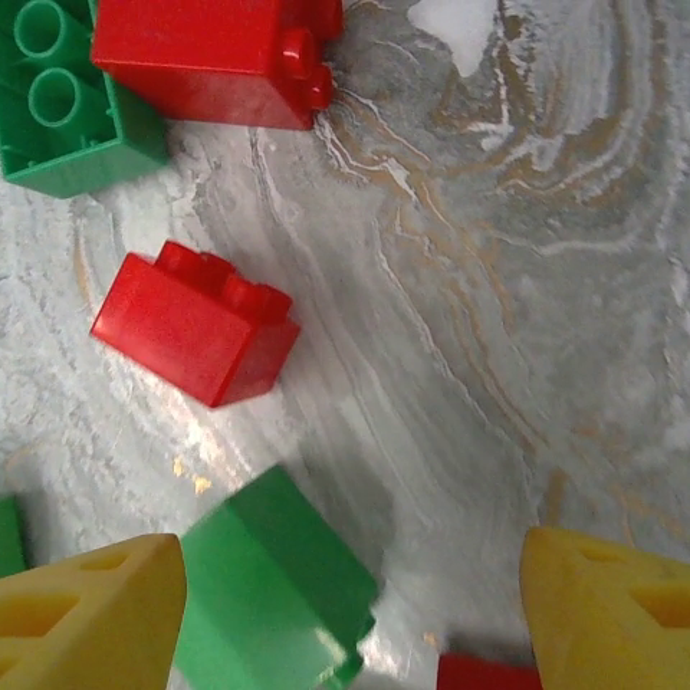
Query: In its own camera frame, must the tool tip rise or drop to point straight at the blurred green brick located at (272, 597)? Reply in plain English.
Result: Down, toward the blurred green brick located at (272, 597).
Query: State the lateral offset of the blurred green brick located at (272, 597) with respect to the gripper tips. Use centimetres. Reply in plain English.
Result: For the blurred green brick located at (272, 597): 1.5cm left.
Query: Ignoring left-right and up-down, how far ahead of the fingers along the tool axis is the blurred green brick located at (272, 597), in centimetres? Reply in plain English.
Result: 0.7cm forward.
